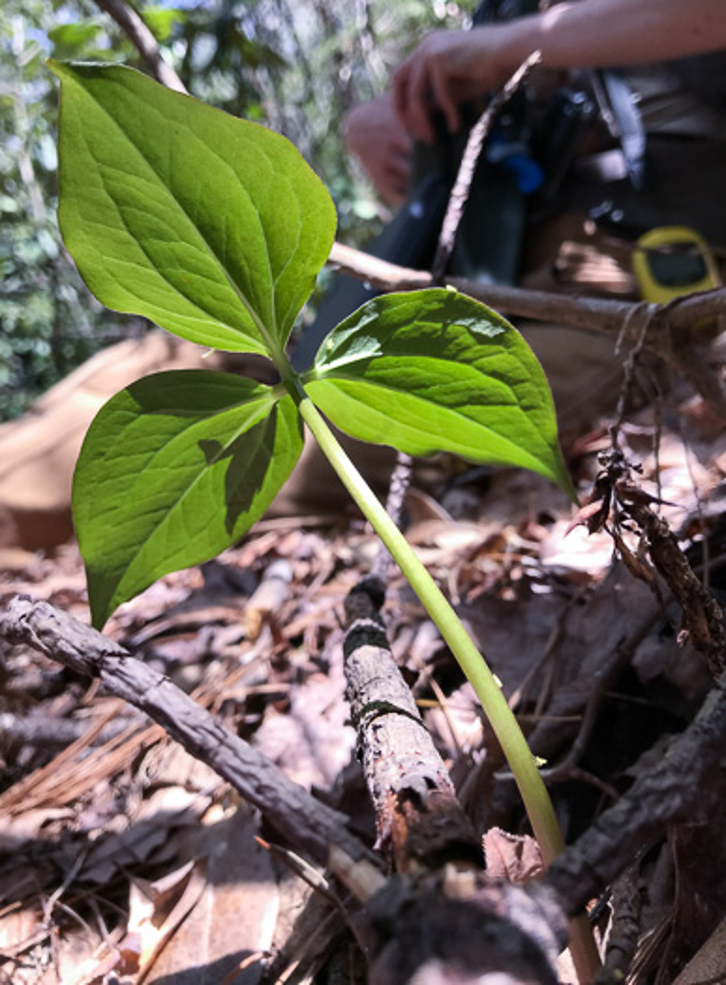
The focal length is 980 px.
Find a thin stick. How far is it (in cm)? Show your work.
Pixel: (471, 167)
Edge pixels: (432, 278), (535, 51)
Span in the image = sqrt((535 - 432)**2 + (278 - 51)**2) = 249 px
Physical span ~ 7.8 cm
Distance from the camera = focal length * physical span / span in the image = 980 * 7.8 / 249 = 30.7 cm
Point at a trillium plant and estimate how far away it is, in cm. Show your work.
Pixel: (242, 293)
Edge pixels: (57, 62), (558, 850)
Span in the image = sqrt((558 - 57)**2 + (850 - 62)**2) = 934 px
Physical span ~ 20.4 cm
Distance from the camera = focal length * physical span / span in the image = 980 * 20.4 / 934 = 21.4 cm
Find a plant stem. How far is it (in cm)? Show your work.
Pixel: (466, 661)
Edge pixels: (291, 379), (595, 970)
Span in the image = sqrt((595 - 291)**2 + (970 - 379)**2) = 665 px
Physical span ~ 12.8 cm
Distance from the camera = focal length * physical span / span in the image = 980 * 12.8 / 665 = 18.9 cm
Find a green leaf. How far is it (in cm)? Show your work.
Pixel: (186, 212)
Edge pixels: (51, 66), (299, 310)
Span in the image = sqrt((299 - 51)**2 + (310 - 66)**2) = 348 px
Physical span ~ 7.2 cm
Distance from the camera = focal length * physical span / span in the image = 980 * 7.2 / 348 = 20.3 cm
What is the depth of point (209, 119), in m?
0.19
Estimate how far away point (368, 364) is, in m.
0.22
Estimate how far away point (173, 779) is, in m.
0.32
